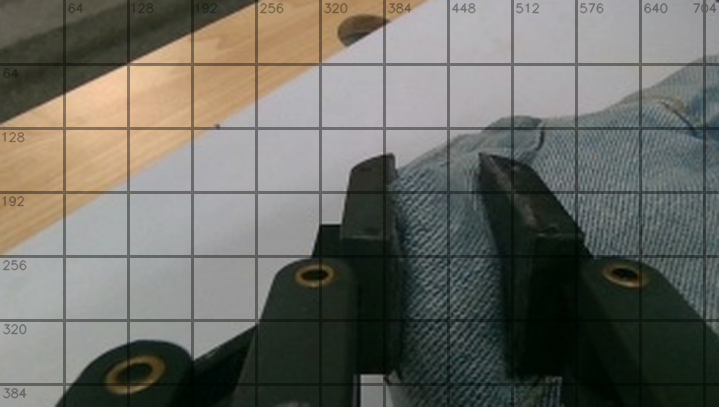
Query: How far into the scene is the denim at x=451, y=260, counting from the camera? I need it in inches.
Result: 3.6 inches
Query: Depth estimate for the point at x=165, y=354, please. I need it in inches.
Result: 2.5 inches
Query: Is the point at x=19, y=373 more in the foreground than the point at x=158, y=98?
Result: yes
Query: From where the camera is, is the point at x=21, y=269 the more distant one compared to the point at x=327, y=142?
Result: no
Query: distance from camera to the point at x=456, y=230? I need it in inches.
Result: 3.7 inches
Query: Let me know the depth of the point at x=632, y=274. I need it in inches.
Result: 2.7 inches
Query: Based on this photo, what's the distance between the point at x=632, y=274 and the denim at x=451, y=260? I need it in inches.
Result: 1.2 inches
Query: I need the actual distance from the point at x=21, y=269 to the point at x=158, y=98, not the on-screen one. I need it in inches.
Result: 5.4 inches
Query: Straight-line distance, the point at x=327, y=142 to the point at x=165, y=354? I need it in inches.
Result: 9.3 inches
